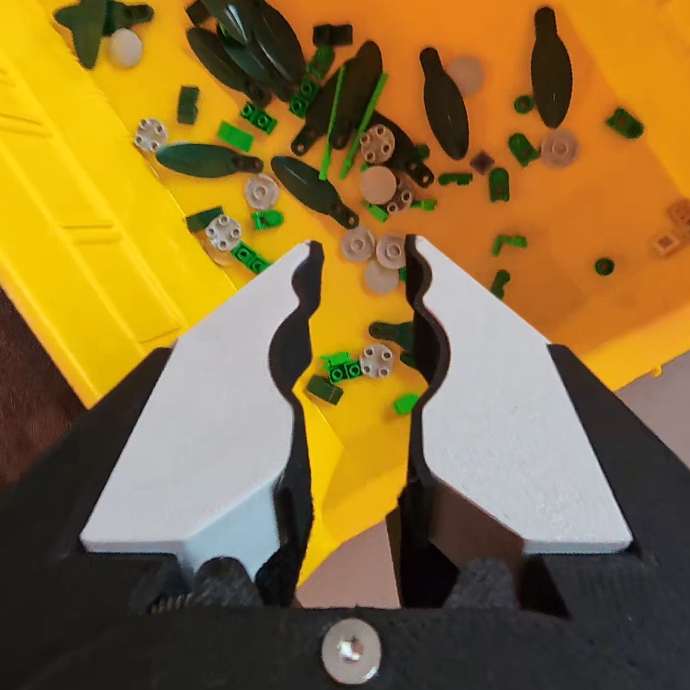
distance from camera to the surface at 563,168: 20.5cm
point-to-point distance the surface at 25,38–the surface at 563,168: 23.0cm
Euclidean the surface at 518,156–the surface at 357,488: 14.9cm
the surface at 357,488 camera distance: 20.8cm
